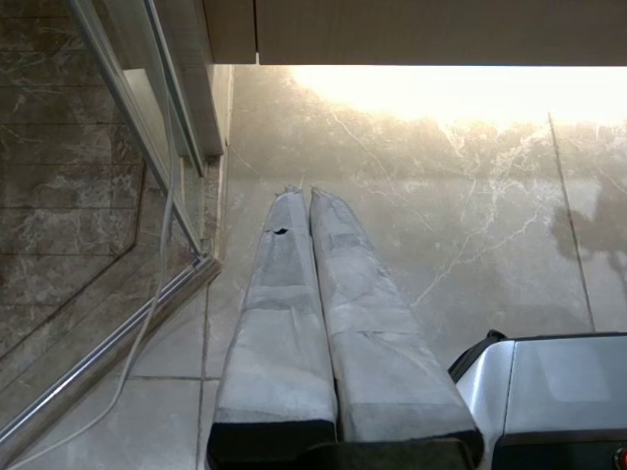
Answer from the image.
Query: What's the distance from my viewpoint to the surface at (571, 305) (m)?
Result: 0.811 m
Query: Where along the depth axis is the surface at (105, 203), counting from the camera (m)?
Result: 0.790 m
Query: When you look at this picture and think about how far things are from the camera, which would you say is nearer, the surface at (50, 148) or the surface at (148, 6)?
Result: The surface at (148, 6)
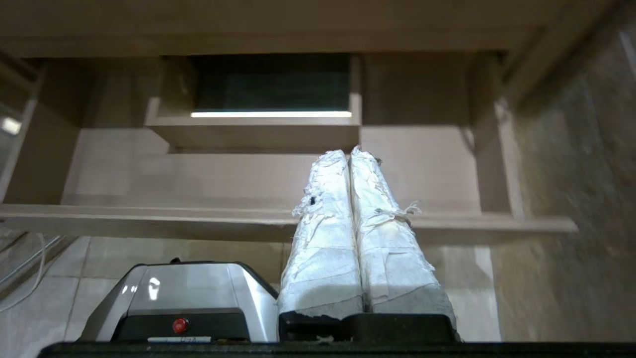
Query: What's the distance from my viewpoint to the surface at (597, 15) (m)?
Result: 0.482 m
Query: Where along the depth axis is the surface at (331, 144), counting from the camera (m)?
Result: 0.687 m
Query: When you look at this picture and think about how far things are from the camera, which would you say is nearer, the surface at (512, 38) or the surface at (72, 104)?
Result: The surface at (512, 38)
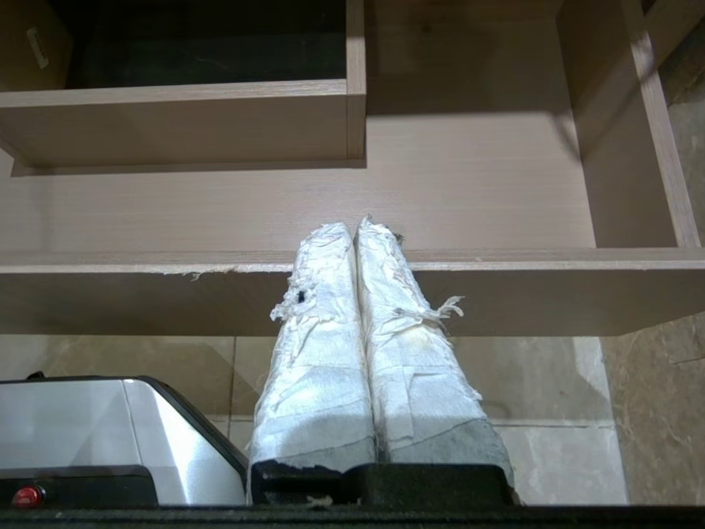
Query: What's the distance from my viewpoint to the surface at (133, 109) (m)?
Result: 0.457 m
Query: Where along the depth axis is the surface at (662, 252), counting from the camera (m)?
Result: 0.325 m
Query: When you look at this picture and think about how far things are from the camera, which would you say is nearer, the surface at (246, 29) or the surface at (325, 179)?
Result: The surface at (325, 179)
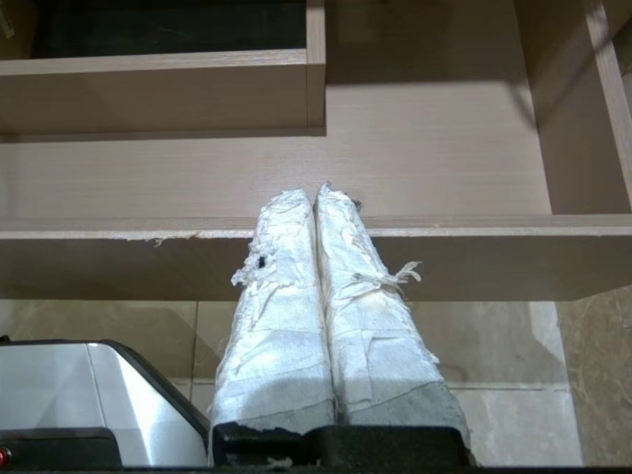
Query: What's the distance from my viewpoint to the surface at (427, 37) (m)?
Result: 0.597 m
Query: Where along the depth axis is the surface at (144, 427), counting from the camera (m)?
Result: 0.476 m
Query: When you look at this picture and think about how far things are from the camera, which would you say is nearer, the surface at (93, 306) or the surface at (108, 167)?
Result: The surface at (108, 167)
